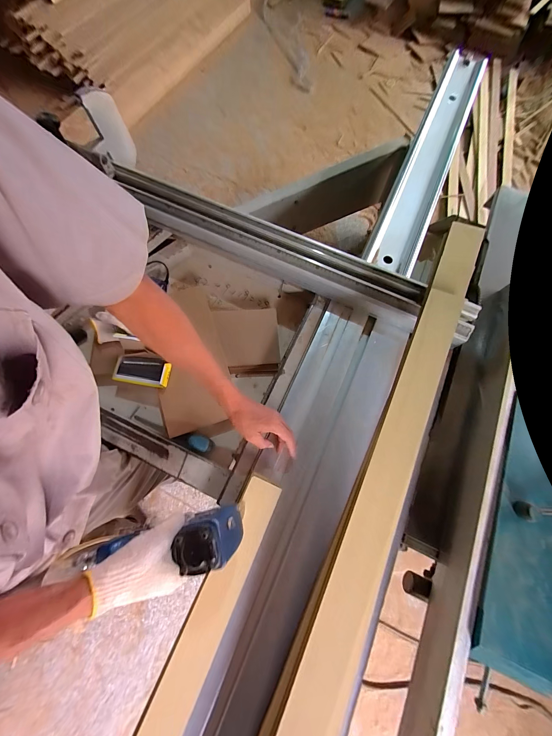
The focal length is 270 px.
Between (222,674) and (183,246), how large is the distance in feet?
3.069

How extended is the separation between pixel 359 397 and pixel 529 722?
5.492ft

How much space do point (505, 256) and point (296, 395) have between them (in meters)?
0.706

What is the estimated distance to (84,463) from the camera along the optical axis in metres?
0.349

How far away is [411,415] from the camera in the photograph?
470 mm

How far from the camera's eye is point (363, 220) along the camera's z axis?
1.802 metres

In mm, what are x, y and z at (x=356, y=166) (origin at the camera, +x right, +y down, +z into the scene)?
(392, -978, 1292)

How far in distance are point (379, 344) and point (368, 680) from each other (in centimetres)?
146.5

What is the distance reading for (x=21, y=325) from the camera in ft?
0.700

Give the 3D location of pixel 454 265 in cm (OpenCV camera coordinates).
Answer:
(35.7, -20.7, 53.3)

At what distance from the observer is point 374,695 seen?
3.673ft

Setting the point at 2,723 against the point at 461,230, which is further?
the point at 2,723

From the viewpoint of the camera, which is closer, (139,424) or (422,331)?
(422,331)

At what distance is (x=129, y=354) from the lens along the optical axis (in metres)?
0.645

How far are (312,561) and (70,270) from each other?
22.84 inches

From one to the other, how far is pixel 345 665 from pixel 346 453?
1.007ft

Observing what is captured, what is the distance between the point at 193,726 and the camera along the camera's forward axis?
45.1 cm

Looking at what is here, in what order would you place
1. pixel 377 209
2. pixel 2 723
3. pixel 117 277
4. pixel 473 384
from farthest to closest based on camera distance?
pixel 377 209 > pixel 2 723 > pixel 473 384 > pixel 117 277

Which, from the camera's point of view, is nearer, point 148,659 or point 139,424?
point 139,424

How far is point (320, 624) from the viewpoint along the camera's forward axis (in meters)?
0.405

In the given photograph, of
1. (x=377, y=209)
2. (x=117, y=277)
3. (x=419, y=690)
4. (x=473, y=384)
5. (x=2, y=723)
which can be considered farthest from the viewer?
(x=377, y=209)

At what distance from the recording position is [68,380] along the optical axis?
0.964 feet

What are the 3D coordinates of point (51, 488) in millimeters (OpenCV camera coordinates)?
(-274, 147, 332)
